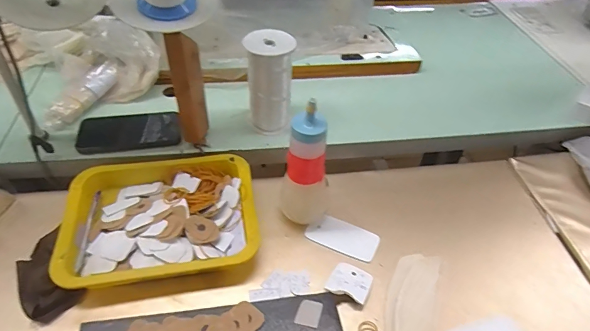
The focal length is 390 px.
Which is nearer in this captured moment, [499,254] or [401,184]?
[499,254]

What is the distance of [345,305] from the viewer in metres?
0.501

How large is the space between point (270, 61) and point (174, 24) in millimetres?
160

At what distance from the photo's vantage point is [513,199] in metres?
0.627

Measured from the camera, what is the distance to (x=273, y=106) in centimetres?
65.9

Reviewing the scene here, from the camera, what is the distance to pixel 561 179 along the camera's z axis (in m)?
0.654

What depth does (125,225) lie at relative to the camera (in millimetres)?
545

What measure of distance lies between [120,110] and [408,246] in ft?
1.732

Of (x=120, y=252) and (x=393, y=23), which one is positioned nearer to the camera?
(x=120, y=252)

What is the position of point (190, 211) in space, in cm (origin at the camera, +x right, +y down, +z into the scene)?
(-15.0, 6.6, 56.3)

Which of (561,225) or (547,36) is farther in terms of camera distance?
(547,36)

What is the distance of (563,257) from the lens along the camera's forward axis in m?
0.561

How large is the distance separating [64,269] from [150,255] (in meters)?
0.099

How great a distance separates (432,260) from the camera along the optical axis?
0.546 meters

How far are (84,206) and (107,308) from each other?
6.05 inches

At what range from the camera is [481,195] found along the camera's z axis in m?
0.631

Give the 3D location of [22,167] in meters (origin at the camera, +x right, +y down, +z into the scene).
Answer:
(-0.423, 0.003, 0.609)

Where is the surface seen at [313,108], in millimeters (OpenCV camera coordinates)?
(22, -68, 466)

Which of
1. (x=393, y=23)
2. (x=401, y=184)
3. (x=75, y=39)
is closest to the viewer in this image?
(x=401, y=184)

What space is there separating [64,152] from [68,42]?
0.788 ft

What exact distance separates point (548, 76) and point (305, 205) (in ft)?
2.199

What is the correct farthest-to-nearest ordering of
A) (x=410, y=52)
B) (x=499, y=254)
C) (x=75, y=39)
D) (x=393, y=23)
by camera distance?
1. (x=393, y=23)
2. (x=410, y=52)
3. (x=75, y=39)
4. (x=499, y=254)

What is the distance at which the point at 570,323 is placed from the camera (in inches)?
19.56
